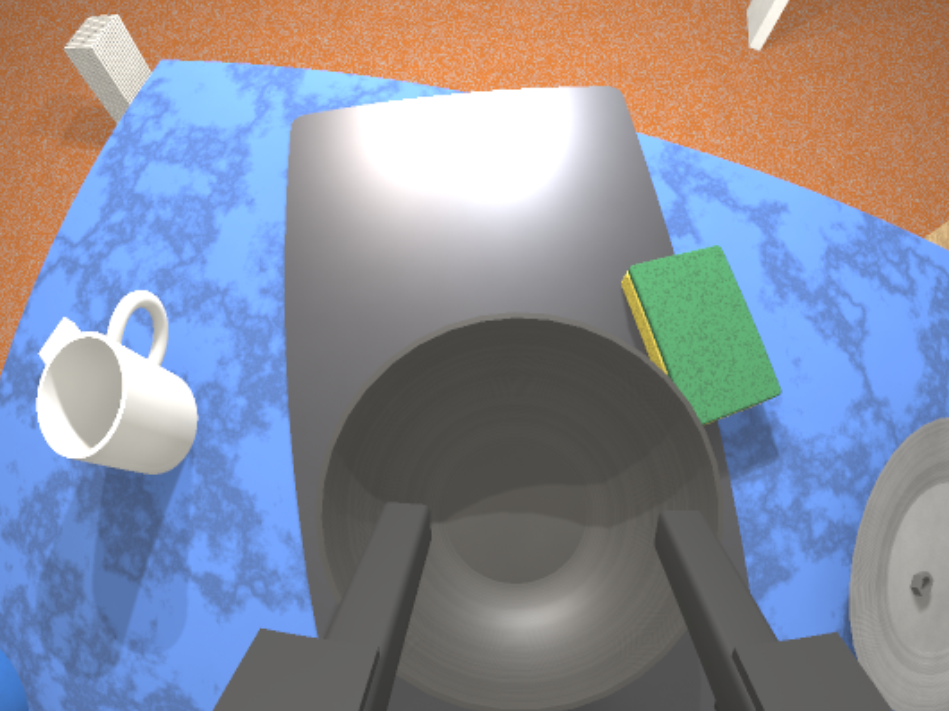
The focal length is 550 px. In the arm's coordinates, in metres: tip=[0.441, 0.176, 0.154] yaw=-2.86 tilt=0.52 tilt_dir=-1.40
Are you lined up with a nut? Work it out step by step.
Nut: at (923, 581)
Going straight down, the gripper lands at: (509, 519)
Gap right in the picture: about 0.303 m
Gap up in the picture: about -0.061 m
Picture right, in the arm's axes = (cos(yaw), sin(yaw)) = (cos(-2.86), sin(-2.86)) = (-0.961, -0.278)
Picture up, in the arm's axes = (-sin(yaw), cos(yaw)) = (0.278, -0.961)
Move = gap right * picture right + gap up * picture up = 0.303 * (-0.961, -0.278) + (-0.061) * (0.278, -0.961) = (-0.308, -0.026) m
Goal = tip + move = (0.441, 0.176) + (-0.308, -0.026) = (0.133, 0.150) m
Distance to move = sqrt((-0.308)^2 + (-0.026)^2) = 0.309 m
Lined up (within 0.02 m)? 0.309 >= 0.02, so no
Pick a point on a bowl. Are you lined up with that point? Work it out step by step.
Bowl: at (523, 505)
Going straight down, the gripper lands at: (509, 519)
Gap right in the picture: about 0.008 m
Gap up in the picture: about 0.008 m
Picture right, in the arm's axes = (cos(yaw), sin(yaw)) = (cos(-2.86), sin(-2.86)) = (-0.961, -0.278)
Picture up, in the arm's axes = (-sin(yaw), cos(yaw)) = (0.278, -0.961)
Move = gap right * picture right + gap up * picture up = 0.008 * (-0.961, -0.278) + 0.008 * (0.278, -0.961) = (-0.005, -0.010) m
Goal = tip + move = (0.441, 0.176) + (-0.005, -0.010) = (0.436, 0.166) m
Distance to move = sqrt((-0.005)^2 + (-0.010)^2) = 0.011 m
Lined up (within 0.02 m)? 0.011 < 0.02, so yes
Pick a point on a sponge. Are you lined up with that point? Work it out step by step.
Sponge: at (701, 332)
Going straight down, the gripper lands at: (509, 519)
Gap right in the picture: about 0.109 m
Gap up in the picture: about 0.110 m
Picture right, in the arm's axes = (cos(yaw), sin(yaw)) = (cos(-2.86), sin(-2.86)) = (-0.961, -0.278)
Picture up, in the arm's axes = (-sin(yaw), cos(yaw)) = (0.278, -0.961)
Move = gap right * picture right + gap up * picture up = 0.109 * (-0.961, -0.278) + 0.110 * (0.278, -0.961) = (-0.074, -0.136) m
Goal = tip + move = (0.441, 0.176) + (-0.074, -0.136) = (0.367, 0.040) m
Distance to move = sqrt((-0.074)^2 + (-0.136)^2) = 0.155 m
Lined up (within 0.02 m)? 0.155 >= 0.02, so no
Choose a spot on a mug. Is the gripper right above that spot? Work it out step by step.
Mug: at (95, 396)
Going straight down, the gripper lands at: (509, 519)
Gap right in the picture: about -0.261 m
Gap up in the picture: about 0.045 m
Picture right, in the arm's axes = (cos(yaw), sin(yaw)) = (cos(-2.86), sin(-2.86)) = (-0.961, -0.278)
Picture up, in the arm's axes = (-sin(yaw), cos(yaw)) = (0.278, -0.961)
Move = gap right * picture right + gap up * picture up = -0.261 * (-0.961, -0.278) + 0.045 * (0.278, -0.961) = (0.263, 0.029) m
Goal = tip + move = (0.441, 0.176) + (0.263, 0.029) = (0.704, 0.205) m
Distance to move = sqrt(0.263^2 + 0.029^2) = 0.265 m
Lined up (within 0.02 m)? 0.265 >= 0.02, so no
